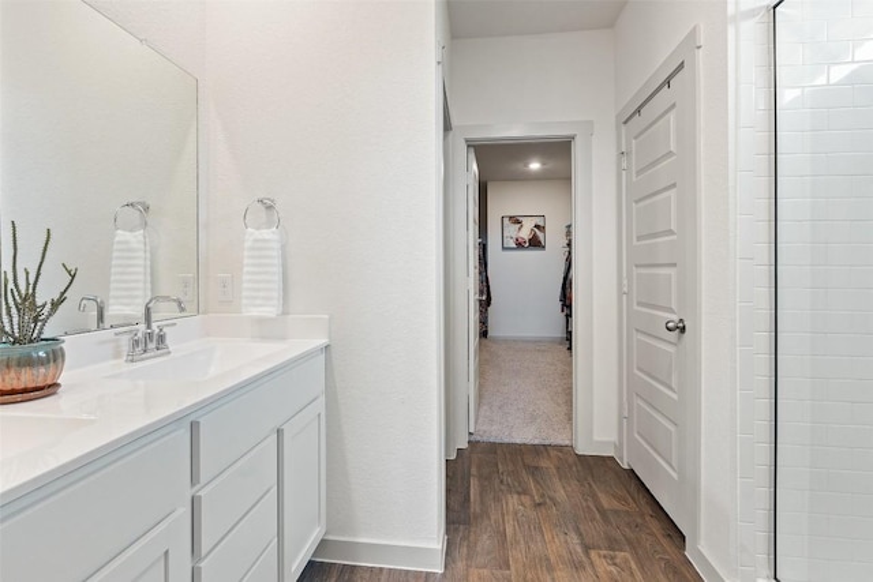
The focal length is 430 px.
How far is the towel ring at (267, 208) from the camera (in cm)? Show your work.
Endpoints: (242, 216), (280, 216)
Actual span ≈ 15.6 cm
Span in the image = 280 - 242 = 38 px
Distance from the camera = focal length · actual span / span in the image = 430 · 15.6 / 38 = 176.5 cm
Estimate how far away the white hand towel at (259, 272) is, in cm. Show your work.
Endpoints: (262, 229), (262, 315)
Actual span ≈ 33.5 cm
Span in the image = 315 - 229 = 86 px
Distance from the camera = focal length · actual span / span in the image = 430 · 33.5 / 86 = 167.5 cm
